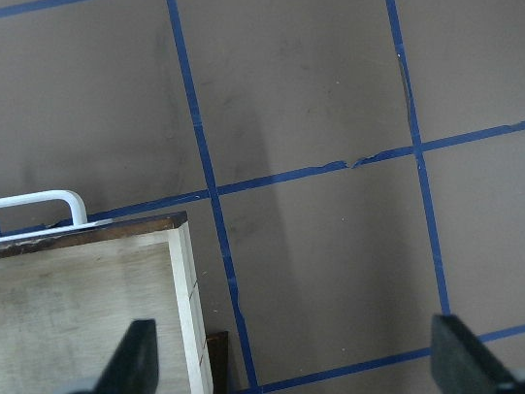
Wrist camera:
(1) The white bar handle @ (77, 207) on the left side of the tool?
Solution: Yes.
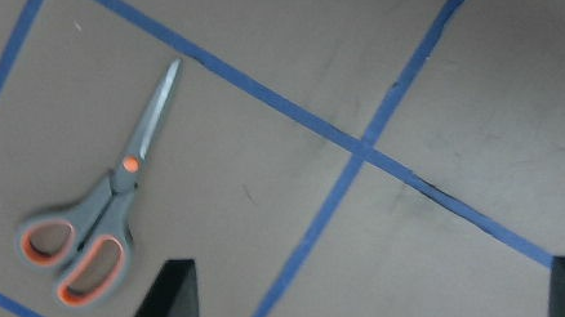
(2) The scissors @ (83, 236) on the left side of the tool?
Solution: Yes.
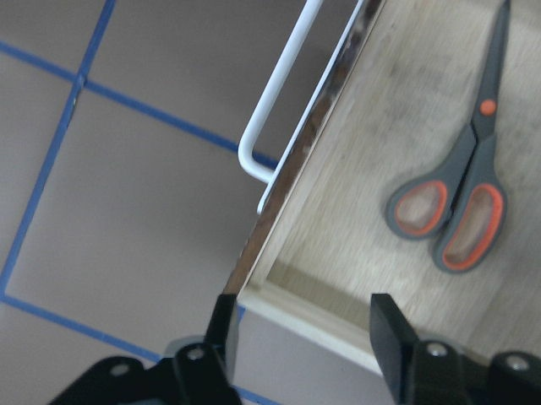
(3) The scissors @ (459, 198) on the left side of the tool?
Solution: No.
